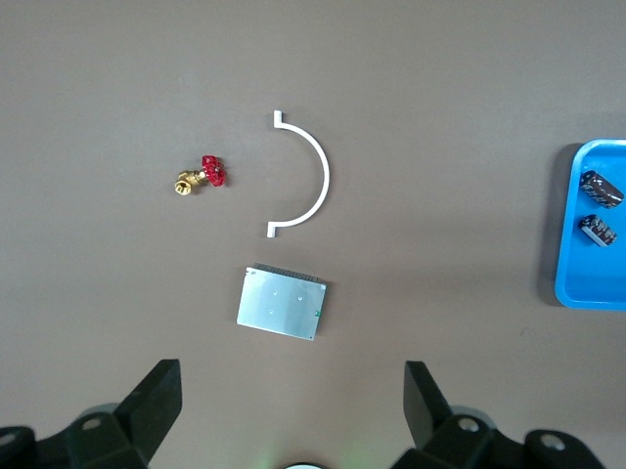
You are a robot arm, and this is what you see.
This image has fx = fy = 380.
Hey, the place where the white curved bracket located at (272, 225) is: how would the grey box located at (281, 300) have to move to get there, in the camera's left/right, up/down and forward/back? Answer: 0.014 metres to the left / 0.121 metres up / 0.004 metres back
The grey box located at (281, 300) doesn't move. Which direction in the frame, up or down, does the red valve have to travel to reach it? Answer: down
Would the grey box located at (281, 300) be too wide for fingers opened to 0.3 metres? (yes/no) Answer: no
